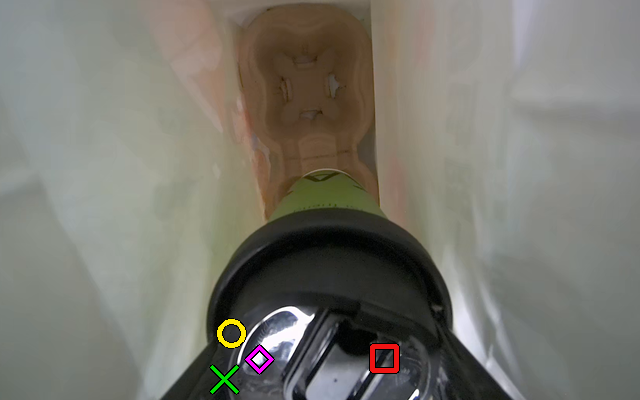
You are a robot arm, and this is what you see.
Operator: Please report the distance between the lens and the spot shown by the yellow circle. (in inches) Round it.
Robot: About 3 inches
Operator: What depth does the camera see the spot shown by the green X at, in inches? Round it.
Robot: About 3 inches
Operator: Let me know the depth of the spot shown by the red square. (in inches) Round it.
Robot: About 3 inches
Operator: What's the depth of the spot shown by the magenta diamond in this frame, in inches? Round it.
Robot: About 3 inches
